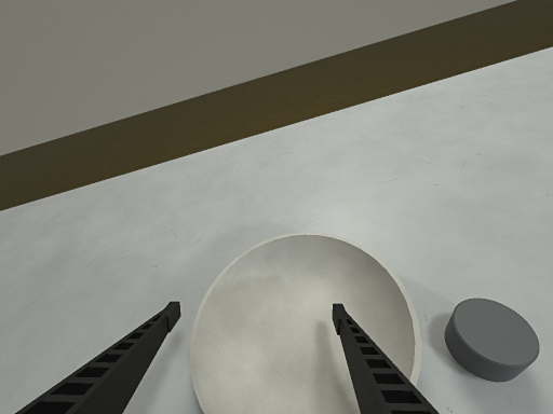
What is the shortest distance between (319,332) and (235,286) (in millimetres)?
71

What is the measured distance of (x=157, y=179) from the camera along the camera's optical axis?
0.41 meters

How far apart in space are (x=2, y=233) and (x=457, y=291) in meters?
0.60

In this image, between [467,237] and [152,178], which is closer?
[467,237]

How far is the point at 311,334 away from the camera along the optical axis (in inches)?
6.74

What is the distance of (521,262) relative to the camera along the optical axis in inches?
7.05

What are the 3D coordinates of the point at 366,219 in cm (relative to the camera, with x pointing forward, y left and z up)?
(24.3, -8.7, -1.2)

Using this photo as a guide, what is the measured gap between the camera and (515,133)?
29.0 centimetres

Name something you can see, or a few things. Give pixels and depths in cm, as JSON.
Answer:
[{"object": "cylinder", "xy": [490, 340], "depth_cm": 12.9}, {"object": "bowl", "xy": [290, 328], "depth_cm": 17.8}]

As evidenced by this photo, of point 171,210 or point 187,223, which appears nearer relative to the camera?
point 187,223

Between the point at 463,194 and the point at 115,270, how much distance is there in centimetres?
36.3

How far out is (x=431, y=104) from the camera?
391mm

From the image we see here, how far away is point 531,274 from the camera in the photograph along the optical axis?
172 mm

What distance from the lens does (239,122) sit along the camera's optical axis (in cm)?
267.2

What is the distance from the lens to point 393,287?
16.0 cm

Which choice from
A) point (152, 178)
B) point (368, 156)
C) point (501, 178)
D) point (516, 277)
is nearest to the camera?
point (516, 277)

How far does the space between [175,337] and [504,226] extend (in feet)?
0.91

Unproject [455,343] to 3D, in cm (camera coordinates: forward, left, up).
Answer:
(14.0, -9.9, -7.6)
